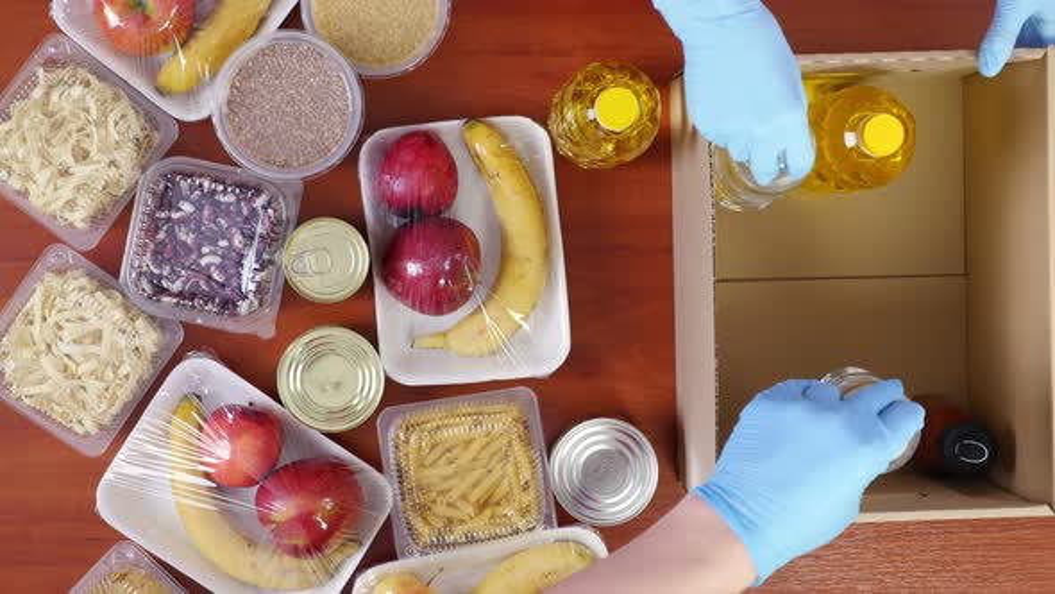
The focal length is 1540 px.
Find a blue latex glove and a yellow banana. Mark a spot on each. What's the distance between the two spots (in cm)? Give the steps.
Blue latex glove: pixel (805, 464), depth ≈ 112.9 cm
Yellow banana: pixel (515, 249), depth ≈ 123.9 cm
Gap in the image plane ≈ 26.7 cm
Depth gap = 123.9 − 112.9 = 11.0 cm
Distance = √(gap in the image plane² + depth gap²) = √(26.7² + 11.0²) = 28.9 cm
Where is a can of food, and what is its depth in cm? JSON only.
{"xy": [603, 471], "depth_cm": 127.4}
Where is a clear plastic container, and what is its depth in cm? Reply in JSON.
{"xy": [210, 246], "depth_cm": 123.3}
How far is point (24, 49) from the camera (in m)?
1.248
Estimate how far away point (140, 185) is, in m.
1.235
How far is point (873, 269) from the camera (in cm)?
127.6
